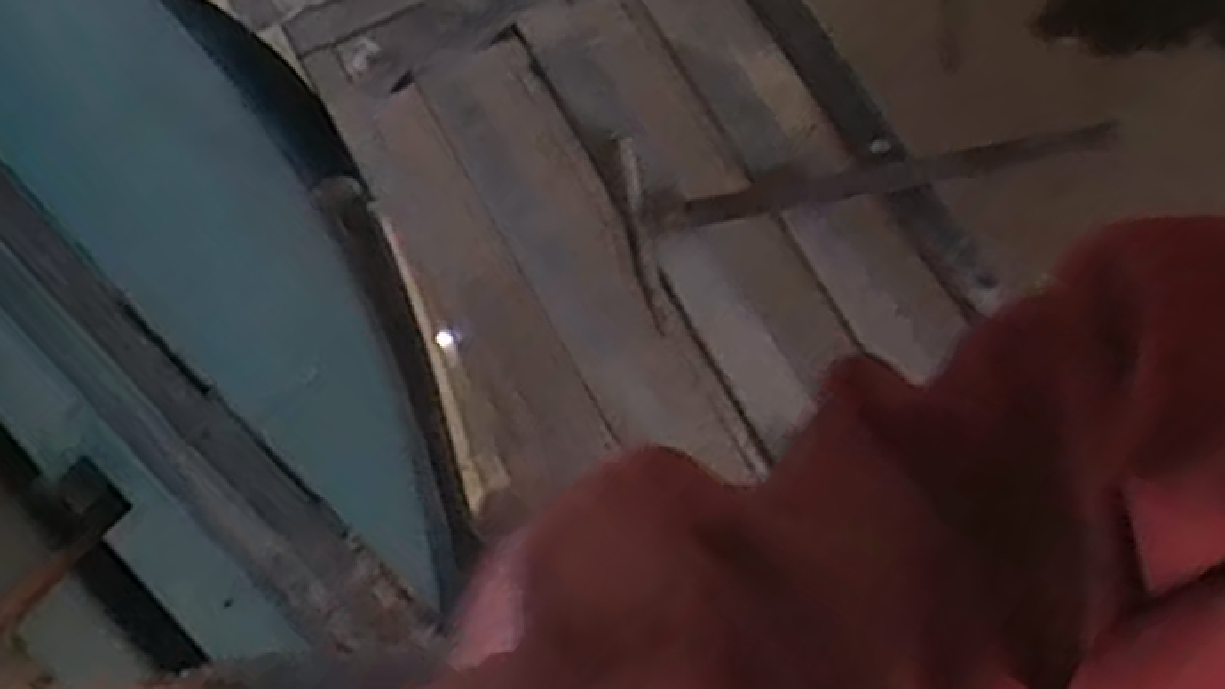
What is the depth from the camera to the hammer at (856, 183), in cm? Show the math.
Edge pixels: (613, 154), (1114, 134)
Actual size across the view ≈ 37.3 cm
Apparent size = √((1114 − 613)² + (154 − 134)²) = 501 px
Focal length ≈ 1200 px
Depth = focal length × actual size / apparent size = 1200 × 37.3 / 501 = 89.3 cm
